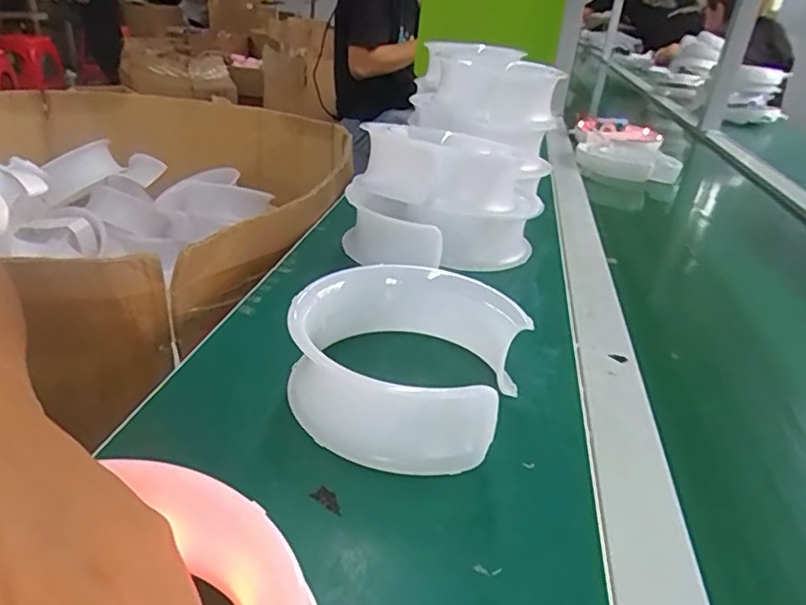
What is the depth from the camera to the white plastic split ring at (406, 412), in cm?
35.0
